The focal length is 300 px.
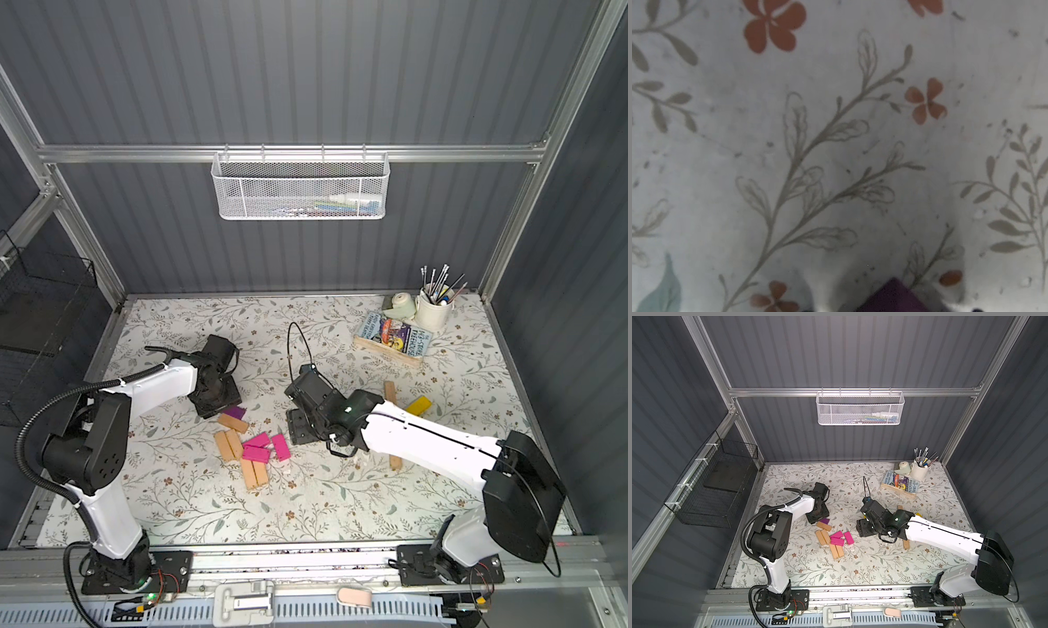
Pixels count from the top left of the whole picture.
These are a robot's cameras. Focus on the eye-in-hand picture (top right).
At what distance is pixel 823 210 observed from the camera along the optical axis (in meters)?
0.091

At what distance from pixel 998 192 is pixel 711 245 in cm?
8.8

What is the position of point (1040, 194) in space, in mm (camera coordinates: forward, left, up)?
(86, -64, -12)

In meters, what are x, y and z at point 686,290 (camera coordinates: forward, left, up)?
(0.099, 0.045, -0.038)

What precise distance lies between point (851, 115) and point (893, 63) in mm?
17

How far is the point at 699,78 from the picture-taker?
84 mm

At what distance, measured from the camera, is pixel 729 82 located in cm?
8.4

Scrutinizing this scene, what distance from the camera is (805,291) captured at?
0.098m

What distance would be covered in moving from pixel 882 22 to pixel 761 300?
0.086 meters

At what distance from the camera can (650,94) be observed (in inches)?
3.37

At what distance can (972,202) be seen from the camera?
0.288 feet

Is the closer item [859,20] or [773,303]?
[859,20]

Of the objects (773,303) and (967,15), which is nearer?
(967,15)

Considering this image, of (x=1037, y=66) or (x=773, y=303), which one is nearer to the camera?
(x=1037, y=66)

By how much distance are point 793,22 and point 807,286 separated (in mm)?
73

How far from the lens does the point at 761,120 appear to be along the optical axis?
0.280 ft

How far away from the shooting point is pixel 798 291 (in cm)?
9.8

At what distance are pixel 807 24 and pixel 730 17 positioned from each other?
0.019 metres

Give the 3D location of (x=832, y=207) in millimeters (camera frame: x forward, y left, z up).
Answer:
(90, 1, -14)

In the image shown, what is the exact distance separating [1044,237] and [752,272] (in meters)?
0.094

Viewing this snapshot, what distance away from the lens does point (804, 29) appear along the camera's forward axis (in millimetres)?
79
